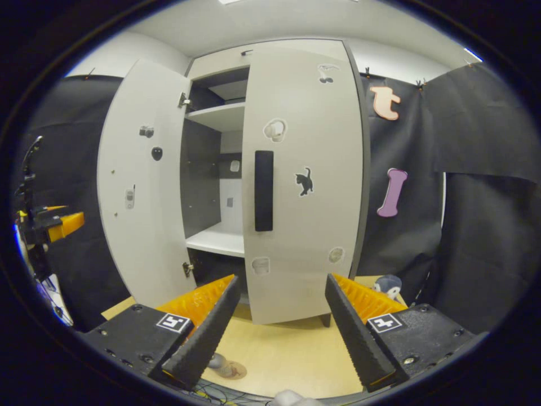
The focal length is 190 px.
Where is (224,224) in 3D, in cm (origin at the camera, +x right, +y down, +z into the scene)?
(-19.1, 9.7, 72.0)

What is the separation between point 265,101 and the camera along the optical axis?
0.977 ft

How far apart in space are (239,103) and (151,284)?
0.590 metres

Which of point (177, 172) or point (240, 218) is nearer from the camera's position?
point (177, 172)

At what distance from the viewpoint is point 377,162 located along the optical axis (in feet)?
2.630

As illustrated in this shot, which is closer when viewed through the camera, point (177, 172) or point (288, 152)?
point (288, 152)

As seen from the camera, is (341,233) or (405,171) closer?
(341,233)

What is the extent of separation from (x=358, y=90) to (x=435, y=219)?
944 mm

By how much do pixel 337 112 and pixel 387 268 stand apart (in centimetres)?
104.0

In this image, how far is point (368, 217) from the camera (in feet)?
2.824

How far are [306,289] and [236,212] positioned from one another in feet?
1.479

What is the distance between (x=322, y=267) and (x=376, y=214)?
654 millimetres

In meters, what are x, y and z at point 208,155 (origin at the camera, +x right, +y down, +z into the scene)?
(-0.227, -0.198, 0.615)

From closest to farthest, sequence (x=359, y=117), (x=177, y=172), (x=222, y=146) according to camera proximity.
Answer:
(x=359, y=117) → (x=177, y=172) → (x=222, y=146)

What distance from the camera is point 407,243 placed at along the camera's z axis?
80.6 cm

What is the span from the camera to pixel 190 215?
0.539 metres

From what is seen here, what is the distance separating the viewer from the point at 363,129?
0.331m

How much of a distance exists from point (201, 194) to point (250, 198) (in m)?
0.339

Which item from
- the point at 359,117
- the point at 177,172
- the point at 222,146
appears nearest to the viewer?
the point at 359,117

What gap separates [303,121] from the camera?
321mm

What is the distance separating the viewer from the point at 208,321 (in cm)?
7.5

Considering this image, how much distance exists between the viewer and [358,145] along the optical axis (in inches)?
13.27

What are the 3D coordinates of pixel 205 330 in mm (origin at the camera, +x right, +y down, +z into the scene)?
(-35, 74, 66)
